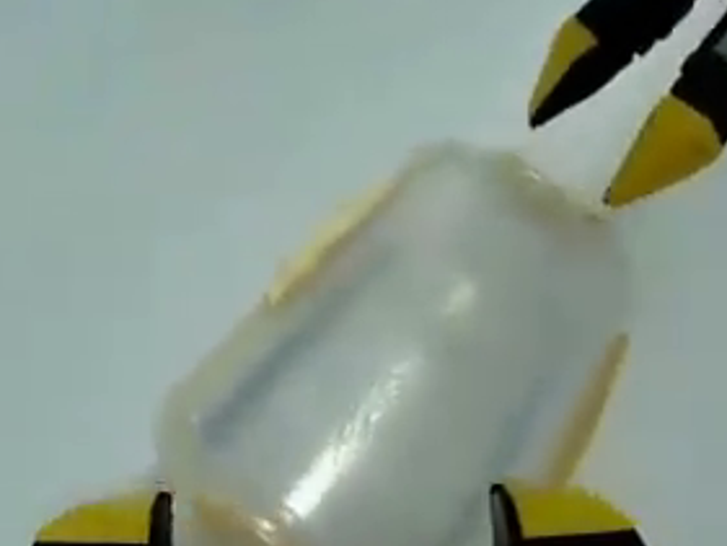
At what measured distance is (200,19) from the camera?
1.154ft

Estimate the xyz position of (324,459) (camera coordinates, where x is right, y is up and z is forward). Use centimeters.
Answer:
(-1.5, -7.6, 21.4)

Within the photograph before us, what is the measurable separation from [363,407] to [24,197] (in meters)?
0.200

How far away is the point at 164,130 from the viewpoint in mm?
288

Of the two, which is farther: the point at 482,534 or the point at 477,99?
the point at 477,99

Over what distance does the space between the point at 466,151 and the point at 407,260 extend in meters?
0.097

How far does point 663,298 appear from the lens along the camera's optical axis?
0.301 m

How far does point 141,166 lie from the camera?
0.888 feet

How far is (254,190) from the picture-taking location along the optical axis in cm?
27.9

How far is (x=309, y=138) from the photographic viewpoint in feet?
1.007

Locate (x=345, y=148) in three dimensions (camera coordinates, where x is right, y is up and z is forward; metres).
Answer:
(-0.010, 0.071, 0.309)

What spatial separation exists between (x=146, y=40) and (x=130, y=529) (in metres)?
0.334

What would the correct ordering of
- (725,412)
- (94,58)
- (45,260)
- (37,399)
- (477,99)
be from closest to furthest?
(37,399) → (45,260) → (725,412) → (94,58) → (477,99)

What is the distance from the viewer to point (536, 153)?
34.5cm

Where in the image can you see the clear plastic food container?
(384, 363)

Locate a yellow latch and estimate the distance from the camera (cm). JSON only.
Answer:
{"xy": [585, 404], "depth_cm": 24.8}

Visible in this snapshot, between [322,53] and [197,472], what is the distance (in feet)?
0.918

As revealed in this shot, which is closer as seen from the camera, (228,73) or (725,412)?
(725,412)

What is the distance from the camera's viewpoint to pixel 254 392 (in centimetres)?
22.2
